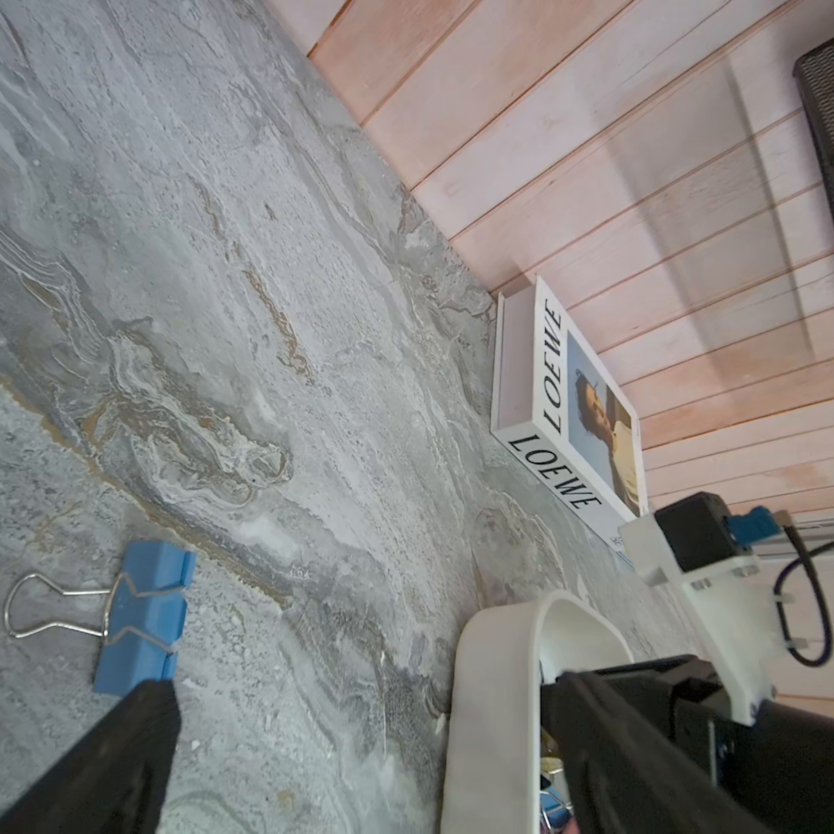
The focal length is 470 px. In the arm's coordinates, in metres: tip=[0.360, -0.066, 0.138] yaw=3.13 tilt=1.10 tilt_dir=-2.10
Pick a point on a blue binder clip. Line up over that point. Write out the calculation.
Blue binder clip: pixel (139, 632)
Spot straight below the gripper: (136, 671)
Gap right in the image ≈ -0.009 m
Gap up in the image ≈ 0.012 m
Image right, in the arm's axes = (cos(yaw), sin(yaw)) = (cos(3.13), sin(3.13)) = (-1.000, 0.012)
Image up, in the arm's axes = (-sin(yaw), cos(yaw)) = (-0.012, -1.000)
Move = gap right * image right + gap up * image up = -0.009 * (-1.000, 0.012) + 0.012 * (-0.012, -1.000) = (0.009, -0.012) m
New position = tip + move = (0.360, -0.066) + (0.009, -0.012) = (0.369, -0.078) m
Distance to move = sqrt(0.009^2 + (-0.012)^2) = 0.015 m
Already lined up (within 0.02 m)? 0.015 < 0.02, so yes
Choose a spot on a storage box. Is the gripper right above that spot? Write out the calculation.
Storage box: pixel (566, 421)
Spot straight below the gripper: (136, 671)
Gap right in the image ≈ 0.331 m
Gap up in the image ≈ 0.185 m
Image right, in the arm's axes = (cos(yaw), sin(yaw)) = (cos(3.13), sin(3.13)) = (-1.000, 0.012)
Image up, in the arm's axes = (-sin(yaw), cos(yaw)) = (-0.012, -1.000)
Move = gap right * image right + gap up * image up = 0.331 * (-1.000, 0.012) + 0.185 * (-0.012, -1.000) = (-0.333, -0.181) m
New position = tip + move = (0.360, -0.066) + (-0.333, -0.181) = (0.027, -0.247) m
Distance to move = sqrt((-0.333)^2 + (-0.181)^2) = 0.379 m
Lined up (within 0.02 m)? 0.379 >= 0.02, so no
